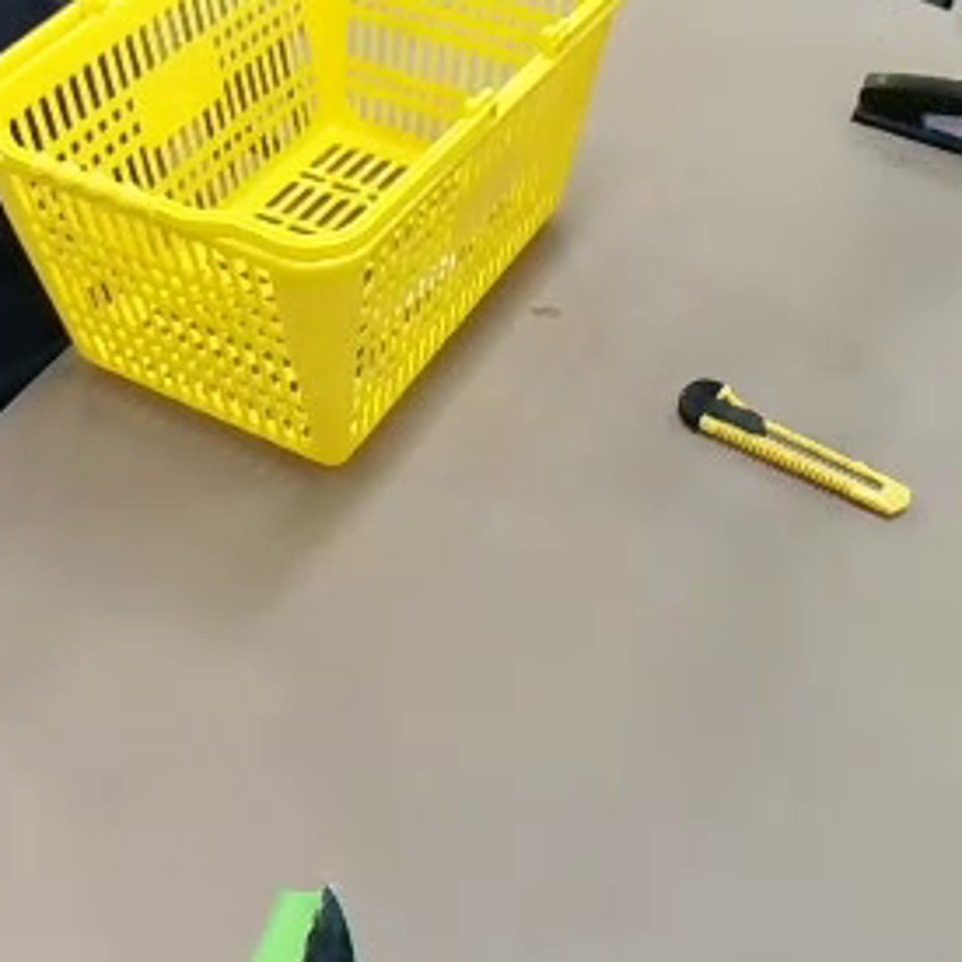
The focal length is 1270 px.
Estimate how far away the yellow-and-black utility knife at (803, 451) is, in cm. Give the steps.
Real size ≈ 14.2 cm
Opposite edges: (684, 396), (910, 500)
Size in pixels = √((910 - 684)² + (500 - 396)²) = 249 px
Distance = focal length × real size / size in pixels = 1270 × 14.2 / 249 = 72.4 cm
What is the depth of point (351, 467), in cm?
68.0
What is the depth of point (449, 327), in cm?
72.0
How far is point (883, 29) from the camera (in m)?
1.069
